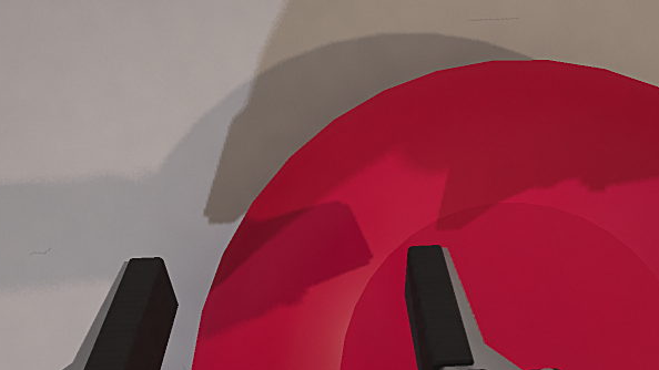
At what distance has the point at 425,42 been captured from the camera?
165 mm

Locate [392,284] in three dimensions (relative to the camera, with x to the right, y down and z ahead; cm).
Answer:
(1.9, 3.1, 15.4)

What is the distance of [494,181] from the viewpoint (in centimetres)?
15.4

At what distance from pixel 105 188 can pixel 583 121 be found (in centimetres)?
14.9

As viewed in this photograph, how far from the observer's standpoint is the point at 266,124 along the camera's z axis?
163 millimetres

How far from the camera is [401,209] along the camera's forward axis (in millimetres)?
152

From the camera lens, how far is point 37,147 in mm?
162

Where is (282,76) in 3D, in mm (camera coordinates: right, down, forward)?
(-15, -35, 164)

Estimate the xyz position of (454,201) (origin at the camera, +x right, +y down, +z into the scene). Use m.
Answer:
(0.039, 0.005, 0.155)

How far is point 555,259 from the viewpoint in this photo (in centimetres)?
15.4

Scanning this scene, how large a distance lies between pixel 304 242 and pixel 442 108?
0.185 ft

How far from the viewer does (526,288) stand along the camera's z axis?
0.504ft

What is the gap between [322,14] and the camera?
16.6 centimetres

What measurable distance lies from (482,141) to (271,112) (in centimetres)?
6.7

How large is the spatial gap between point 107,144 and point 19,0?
0.057m

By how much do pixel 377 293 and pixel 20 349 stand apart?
112 mm

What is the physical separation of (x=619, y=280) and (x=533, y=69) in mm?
71

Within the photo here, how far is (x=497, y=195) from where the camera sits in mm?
155
